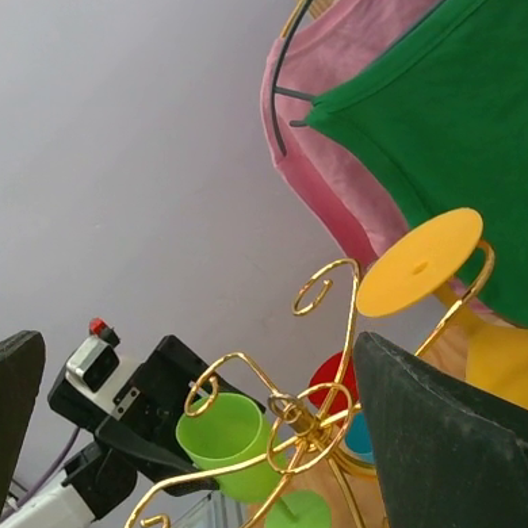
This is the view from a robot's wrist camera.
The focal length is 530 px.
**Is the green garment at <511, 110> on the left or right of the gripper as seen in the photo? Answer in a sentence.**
To line up with the green garment at <511, 110>, the gripper must shift right.

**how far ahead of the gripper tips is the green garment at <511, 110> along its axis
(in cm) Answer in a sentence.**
Ignoring sideways offset, the green garment at <511, 110> is ahead of the fingertips along the gripper's pointing direction by 32.6 cm.

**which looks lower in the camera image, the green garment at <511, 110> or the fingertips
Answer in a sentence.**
In the camera image, the fingertips appear lower than the green garment at <511, 110>.

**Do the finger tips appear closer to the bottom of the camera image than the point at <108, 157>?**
Yes.

